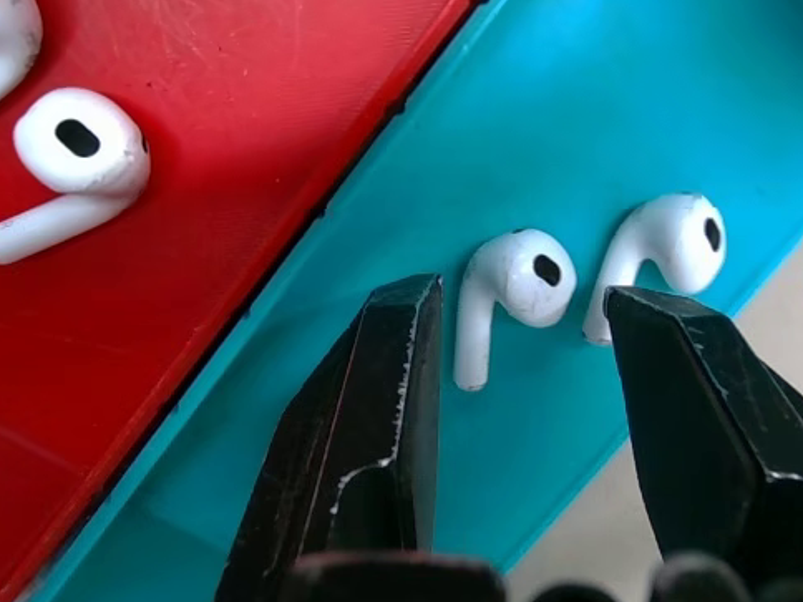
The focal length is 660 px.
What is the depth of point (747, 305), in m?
0.150
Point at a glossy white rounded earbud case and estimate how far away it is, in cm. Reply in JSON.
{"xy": [0, 29], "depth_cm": 10.0}
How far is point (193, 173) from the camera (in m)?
0.117
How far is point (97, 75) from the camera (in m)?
0.112
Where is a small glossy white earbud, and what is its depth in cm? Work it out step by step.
Location: (78, 141)
Opposite edges: (53, 245), (98, 95)
Apparent size = sqrt((98 - 53)^2 + (245 - 95)^2) = 157 px
Physical size: about 2.7 cm
Depth = focal length * physical size / apparent size = 660 * 2.7 / 157 = 11.4 cm
